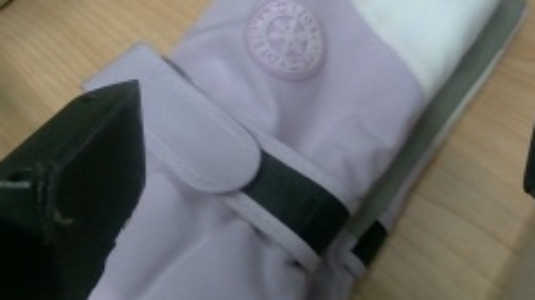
[INFO] the round embossed badge at (285, 37) grip opening: 3 cm
[INFO] sensor-to-round embossed badge at (285, 37) distance: 17 cm
